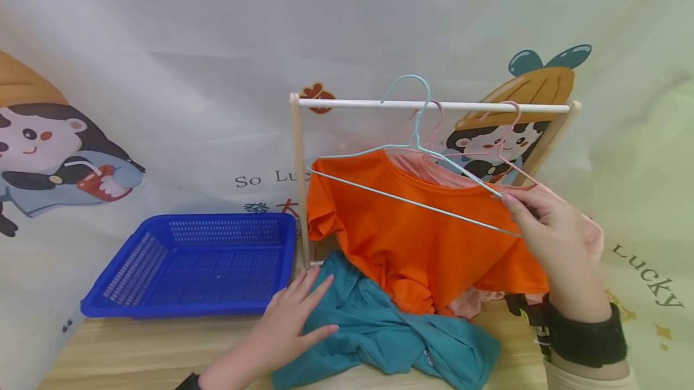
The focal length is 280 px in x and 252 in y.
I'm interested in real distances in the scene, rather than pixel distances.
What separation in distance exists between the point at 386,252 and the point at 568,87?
470 mm

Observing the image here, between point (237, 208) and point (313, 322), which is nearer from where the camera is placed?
point (313, 322)

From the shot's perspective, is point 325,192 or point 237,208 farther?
point 237,208

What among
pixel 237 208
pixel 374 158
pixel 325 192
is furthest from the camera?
pixel 237 208

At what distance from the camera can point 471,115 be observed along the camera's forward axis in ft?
1.594

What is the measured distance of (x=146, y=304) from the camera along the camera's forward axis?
0.574 m

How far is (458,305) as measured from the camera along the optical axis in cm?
59.0

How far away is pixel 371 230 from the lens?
1.997 ft

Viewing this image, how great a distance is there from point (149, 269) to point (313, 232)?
382 mm

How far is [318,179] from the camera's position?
57.9 centimetres

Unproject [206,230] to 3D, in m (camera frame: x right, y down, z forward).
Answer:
(-0.369, 0.101, 0.695)

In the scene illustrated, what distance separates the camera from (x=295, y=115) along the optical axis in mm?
411

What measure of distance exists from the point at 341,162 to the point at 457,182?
234 millimetres

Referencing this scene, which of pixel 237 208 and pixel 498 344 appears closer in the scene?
pixel 498 344

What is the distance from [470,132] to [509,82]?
0.380ft

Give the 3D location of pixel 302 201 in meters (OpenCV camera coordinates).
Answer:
(-0.099, 0.017, 0.527)

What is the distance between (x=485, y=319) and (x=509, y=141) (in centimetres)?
41.4

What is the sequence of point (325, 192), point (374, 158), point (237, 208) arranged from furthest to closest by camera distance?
point (237, 208) > point (325, 192) > point (374, 158)

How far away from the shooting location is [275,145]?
0.543 metres

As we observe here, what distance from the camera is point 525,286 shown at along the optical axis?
1.609ft

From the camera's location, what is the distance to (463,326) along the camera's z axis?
0.543 m

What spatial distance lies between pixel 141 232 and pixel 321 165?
0.444 m

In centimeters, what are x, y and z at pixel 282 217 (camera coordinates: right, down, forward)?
(-18.1, 6.5, 69.4)
